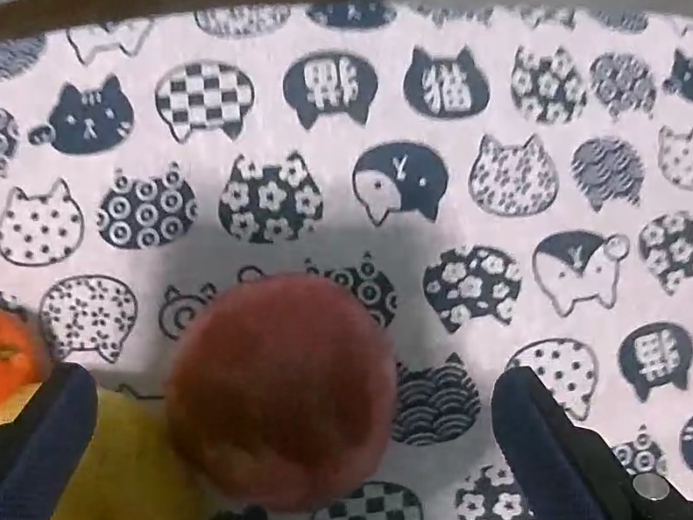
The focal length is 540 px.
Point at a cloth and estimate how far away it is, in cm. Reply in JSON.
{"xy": [573, 196], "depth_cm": 21.6}
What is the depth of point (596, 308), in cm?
20.1
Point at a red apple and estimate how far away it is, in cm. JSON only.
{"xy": [281, 387], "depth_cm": 13.2}
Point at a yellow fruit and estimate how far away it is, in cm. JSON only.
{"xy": [130, 517], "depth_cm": 12.8}
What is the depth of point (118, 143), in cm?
21.8
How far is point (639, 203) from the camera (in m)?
0.21
